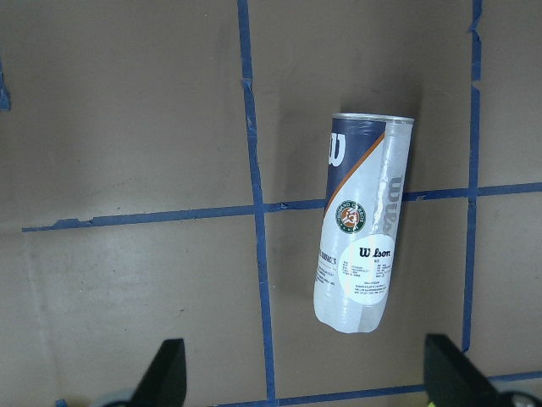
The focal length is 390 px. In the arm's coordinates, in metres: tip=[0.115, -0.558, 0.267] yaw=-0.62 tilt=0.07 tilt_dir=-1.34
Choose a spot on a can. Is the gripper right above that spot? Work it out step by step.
Can: pixel (369, 144)
Spot straight below the gripper: (272, 223)
Error right in the picture ≈ 0.086 m
Error up in the picture ≈ 0.083 m
Picture right, in the arm's axes = (cos(yaw), sin(yaw)) = (cos(-0.62), sin(-0.62)) = (0.814, -0.581)
Picture up, in the arm's axes = (-sin(yaw), cos(yaw)) = (0.581, 0.814)
Move = error right × picture right + error up × picture up = 0.086 × (0.814, -0.581) + 0.083 × (0.581, 0.814) = (0.118, 0.018) m
New position = tip + move = (0.115, -0.558) + (0.118, 0.018) = (0.233, -0.540) m
Length of the move = √(0.118² + 0.018²) = 0.119 m
Lined up (within 0.02 m)? 0.119 ≥ 0.02, so no
